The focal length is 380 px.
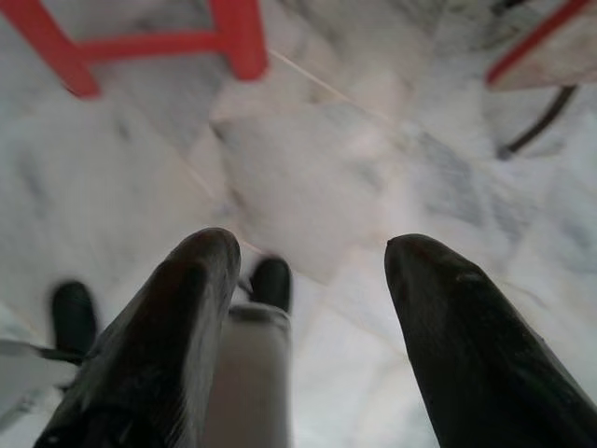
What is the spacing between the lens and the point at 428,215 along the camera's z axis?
68.0cm

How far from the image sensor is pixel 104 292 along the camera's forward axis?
2.060 feet

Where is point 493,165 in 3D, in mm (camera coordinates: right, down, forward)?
(366, -104, 696)

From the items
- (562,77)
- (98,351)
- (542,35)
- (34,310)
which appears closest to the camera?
(98,351)

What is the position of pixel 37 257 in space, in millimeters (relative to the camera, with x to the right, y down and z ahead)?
(-431, 59, 620)

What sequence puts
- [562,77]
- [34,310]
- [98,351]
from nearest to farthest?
[98,351], [562,77], [34,310]

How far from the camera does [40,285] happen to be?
619 mm

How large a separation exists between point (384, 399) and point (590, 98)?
693 mm

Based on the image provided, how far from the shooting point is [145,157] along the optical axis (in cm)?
63.9

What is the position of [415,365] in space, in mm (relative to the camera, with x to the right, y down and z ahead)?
(26, 31, 82)

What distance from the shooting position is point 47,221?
0.62m

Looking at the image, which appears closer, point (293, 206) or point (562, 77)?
point (562, 77)

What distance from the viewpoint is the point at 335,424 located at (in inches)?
25.58

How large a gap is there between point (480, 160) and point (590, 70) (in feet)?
1.00

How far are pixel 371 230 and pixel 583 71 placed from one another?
1.205ft

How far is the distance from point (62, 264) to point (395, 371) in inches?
23.48

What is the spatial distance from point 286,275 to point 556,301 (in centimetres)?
51.3

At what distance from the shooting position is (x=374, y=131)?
0.68 meters

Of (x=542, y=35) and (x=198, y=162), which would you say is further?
(x=198, y=162)

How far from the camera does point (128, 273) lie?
632 millimetres

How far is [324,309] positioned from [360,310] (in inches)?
2.55

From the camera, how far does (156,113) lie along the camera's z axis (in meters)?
0.64
